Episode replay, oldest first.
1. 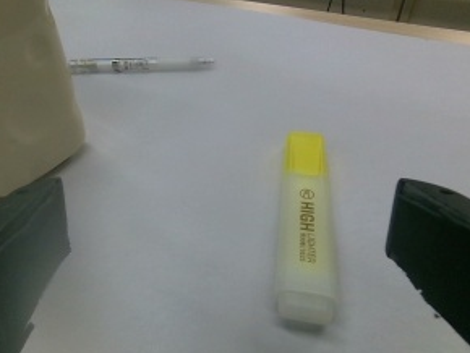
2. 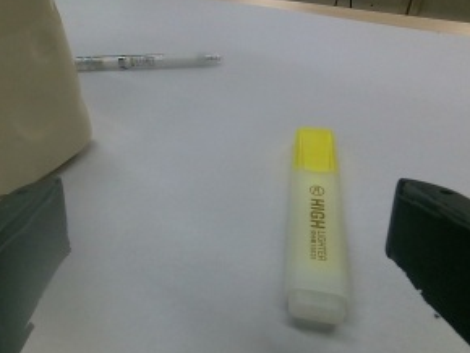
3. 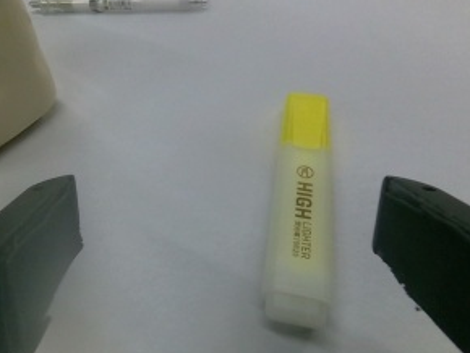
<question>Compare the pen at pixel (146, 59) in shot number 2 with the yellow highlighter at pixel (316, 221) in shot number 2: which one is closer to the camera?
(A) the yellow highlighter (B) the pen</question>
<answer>(A) the yellow highlighter</answer>
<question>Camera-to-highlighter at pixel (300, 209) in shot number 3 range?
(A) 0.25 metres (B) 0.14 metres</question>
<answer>(B) 0.14 metres</answer>
